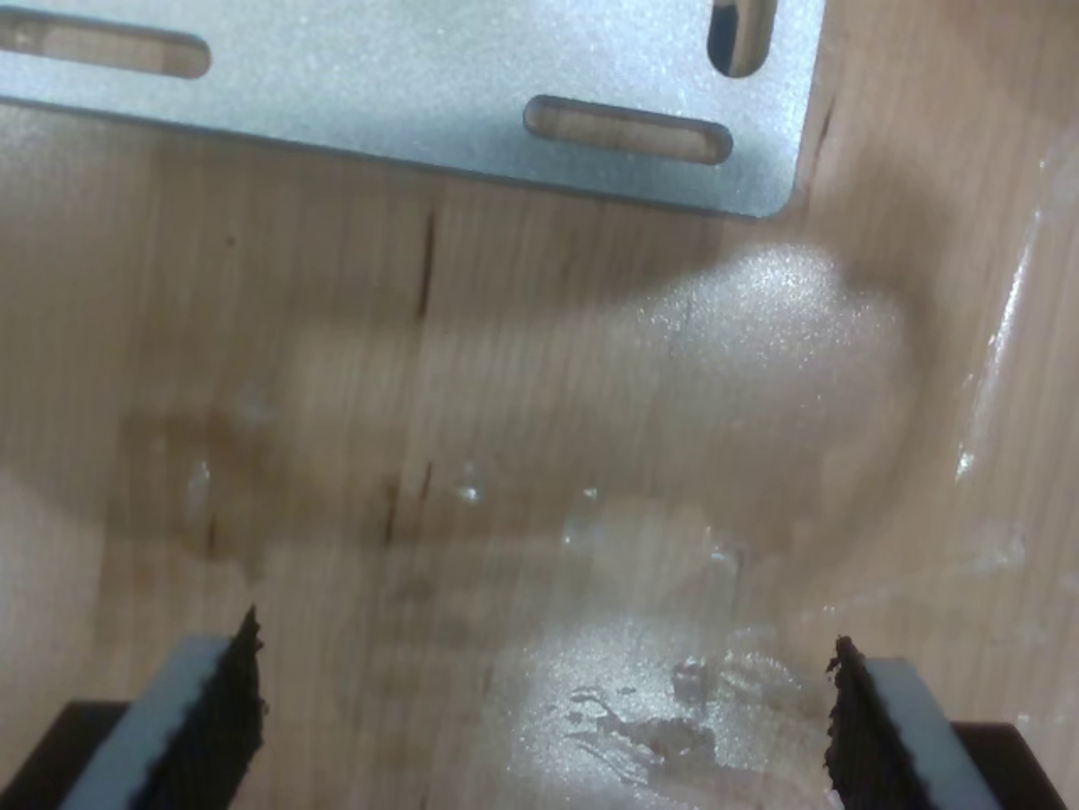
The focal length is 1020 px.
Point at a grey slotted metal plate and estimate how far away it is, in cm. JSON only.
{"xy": [424, 86], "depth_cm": 15.3}
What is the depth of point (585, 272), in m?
0.163
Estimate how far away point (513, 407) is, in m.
0.165
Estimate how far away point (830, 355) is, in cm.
16.8
